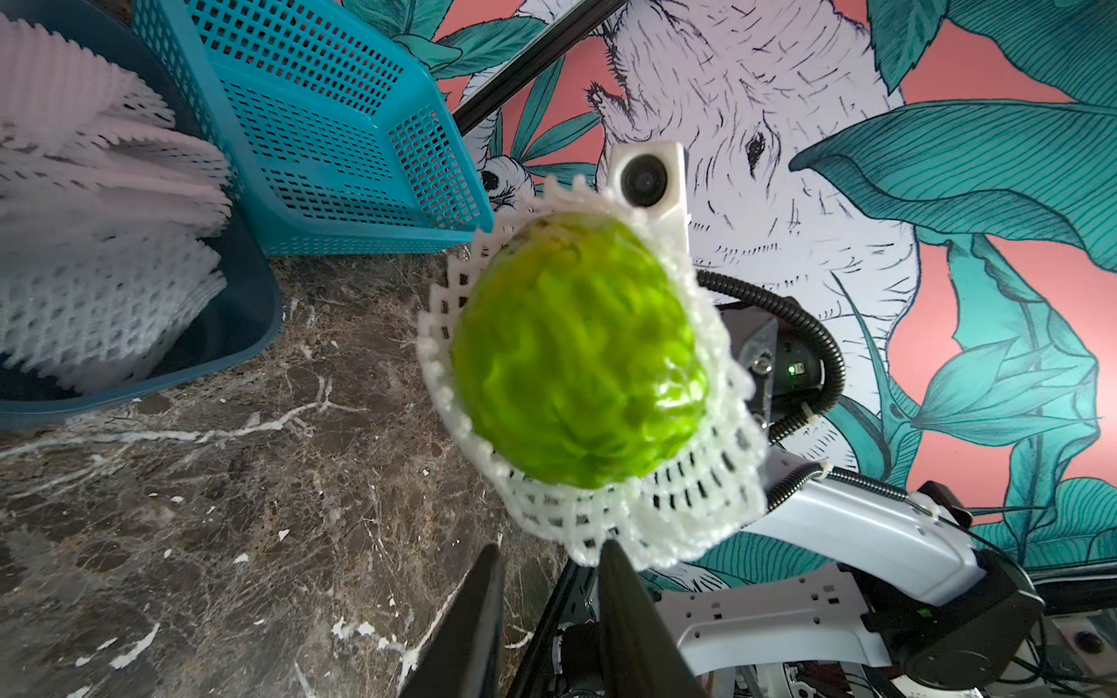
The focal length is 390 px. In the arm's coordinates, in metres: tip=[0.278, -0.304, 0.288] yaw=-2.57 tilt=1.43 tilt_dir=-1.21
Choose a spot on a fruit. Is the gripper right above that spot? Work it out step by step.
Fruit: at (579, 374)
Spot straight below the gripper: (96, 692)
Error right in the image ≈ -0.029 m (measured in the arm's xy plane; from this camera angle, the point appears right of the landing spot)
Error up in the image ≈ 0.022 m
Image right, in the arm's axes = (cos(yaw), sin(yaw)) = (cos(-2.57), sin(-2.57)) = (-0.841, -0.541)
Image up, in the arm's axes = (-sin(yaw), cos(yaw)) = (0.541, -0.841)
Move = error right × image right + error up × image up = -0.029 × (-0.841, -0.541) + 0.022 × (0.541, -0.841) = (0.036, -0.003) m
Goal = tip + move = (0.278, -0.304) + (0.036, -0.003) = (0.314, -0.307) m
Distance to move = √(0.036² + (-0.003)²) = 0.036 m
Lined up (within 0.02 m)? 0.036 ≥ 0.02, so no
